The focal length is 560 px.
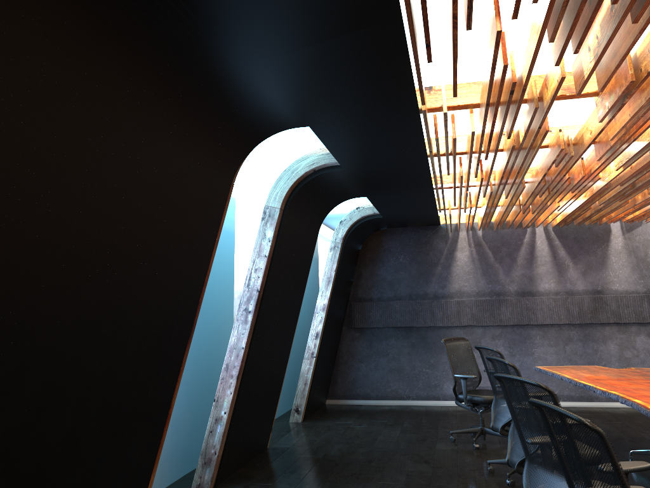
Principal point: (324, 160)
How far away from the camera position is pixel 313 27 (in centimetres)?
289

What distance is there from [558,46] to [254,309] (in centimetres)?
387

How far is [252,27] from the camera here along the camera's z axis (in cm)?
288

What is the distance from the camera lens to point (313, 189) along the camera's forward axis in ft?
20.4

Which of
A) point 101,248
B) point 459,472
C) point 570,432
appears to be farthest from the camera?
point 459,472

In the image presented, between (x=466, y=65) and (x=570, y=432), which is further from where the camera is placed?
(x=466, y=65)

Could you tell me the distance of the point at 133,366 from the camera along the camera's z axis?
3.54 m

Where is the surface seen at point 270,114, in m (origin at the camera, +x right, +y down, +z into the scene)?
(-0.40, -0.34, 4.10)

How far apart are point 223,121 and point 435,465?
14.7 feet

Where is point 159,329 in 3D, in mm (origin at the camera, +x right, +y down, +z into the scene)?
(-1119, 1143, 3768)

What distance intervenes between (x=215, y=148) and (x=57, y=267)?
5.01 feet

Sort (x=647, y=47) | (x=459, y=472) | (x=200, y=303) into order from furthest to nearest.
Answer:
(x=459, y=472)
(x=200, y=303)
(x=647, y=47)

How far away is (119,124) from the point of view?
9.75 ft

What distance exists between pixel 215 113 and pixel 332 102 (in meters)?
0.82

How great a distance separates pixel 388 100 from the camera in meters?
3.93

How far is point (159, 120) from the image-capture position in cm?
330

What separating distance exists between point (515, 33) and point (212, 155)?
94.4 inches

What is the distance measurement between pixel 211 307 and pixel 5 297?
14.5 ft

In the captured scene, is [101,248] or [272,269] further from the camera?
[272,269]

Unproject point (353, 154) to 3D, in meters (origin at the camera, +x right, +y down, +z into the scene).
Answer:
(0.27, -0.05, 5.27)

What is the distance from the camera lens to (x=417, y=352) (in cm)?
977

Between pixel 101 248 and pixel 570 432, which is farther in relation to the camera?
pixel 101 248

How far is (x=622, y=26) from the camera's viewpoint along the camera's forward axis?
9.83 ft
